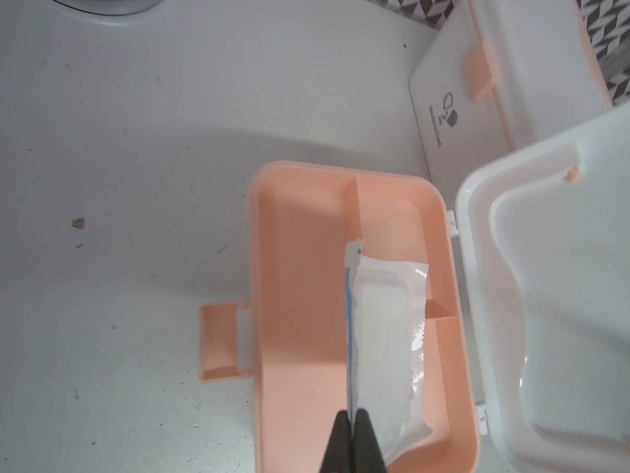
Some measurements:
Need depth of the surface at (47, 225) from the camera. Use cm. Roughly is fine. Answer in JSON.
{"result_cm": 27}
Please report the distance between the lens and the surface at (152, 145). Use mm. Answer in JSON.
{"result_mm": 316}
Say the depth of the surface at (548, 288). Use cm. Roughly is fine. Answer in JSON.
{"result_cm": 18}
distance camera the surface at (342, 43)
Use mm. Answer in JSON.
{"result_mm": 442}
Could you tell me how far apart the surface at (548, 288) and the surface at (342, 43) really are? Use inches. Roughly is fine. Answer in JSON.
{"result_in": 16}
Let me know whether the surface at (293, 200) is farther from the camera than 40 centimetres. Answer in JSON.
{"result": false}
